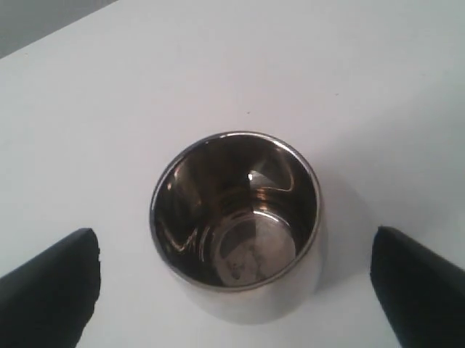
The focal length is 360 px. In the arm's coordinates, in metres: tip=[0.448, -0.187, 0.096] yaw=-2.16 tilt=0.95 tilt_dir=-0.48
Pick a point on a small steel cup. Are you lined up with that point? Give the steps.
Small steel cup: at (236, 208)
Where the gripper would land if it went straight down: (257, 306)
Offset right in the image: about -0.009 m
Offset up in the image: about 0.047 m
Image right, in the arm's axes = (cos(yaw), sin(yaw)) = (cos(-2.16), sin(-2.16)) = (-0.556, -0.831)
Image up, in the arm's axes = (-sin(yaw), cos(yaw)) = (0.831, -0.556)
Move = offset right * image right + offset up * image up = -0.009 * (-0.556, -0.831) + 0.047 * (0.831, -0.556) = (0.044, -0.019) m
Target = tip + move = (0.448, -0.187) + (0.044, -0.019) = (0.492, -0.206) m
Distance to move = sqrt(0.044^2 + (-0.019)^2) = 0.048 m
Lined up (within 0.02 m)? 0.048 >= 0.02, so no
